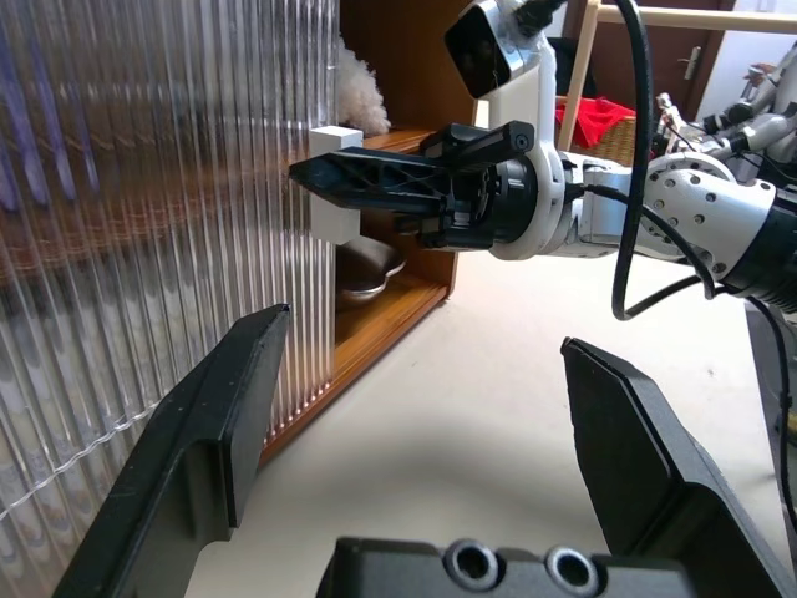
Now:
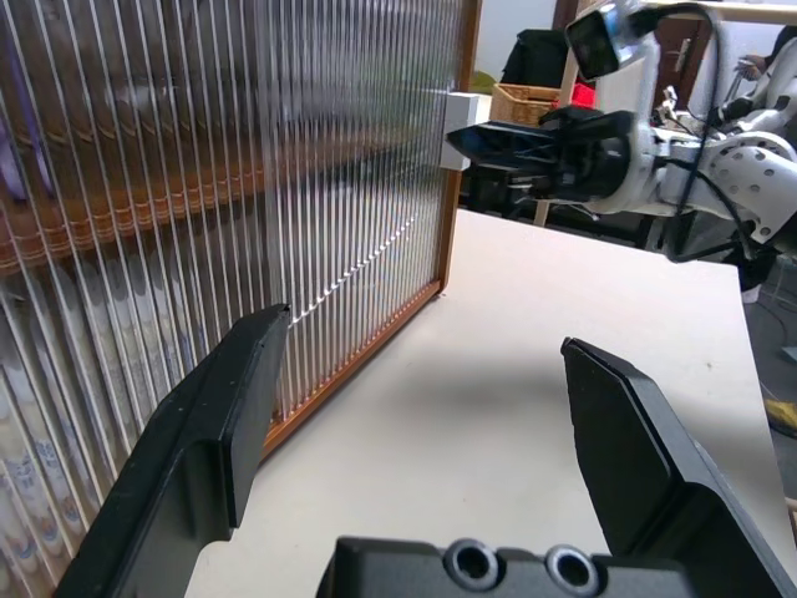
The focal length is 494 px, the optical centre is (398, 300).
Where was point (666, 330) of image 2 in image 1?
[670, 337]
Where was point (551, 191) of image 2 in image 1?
moved
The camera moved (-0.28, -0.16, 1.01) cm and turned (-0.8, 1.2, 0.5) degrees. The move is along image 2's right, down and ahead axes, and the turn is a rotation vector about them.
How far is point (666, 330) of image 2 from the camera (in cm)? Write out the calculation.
Same point in image 1: (670, 337)
Lens distortion: small
Corrected for the turn = (670, 337) rotated by (0.8, -1.2, -0.5) degrees = (657, 327)
Parallax in x = 657 - 666 = -9 px, too small to triangulate
Depth by eye ≈ 44.6 cm
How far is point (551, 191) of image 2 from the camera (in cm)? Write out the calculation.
Same point in image 1: it moved, so can't triangulate
Depth by eye ≈ 33.4 cm
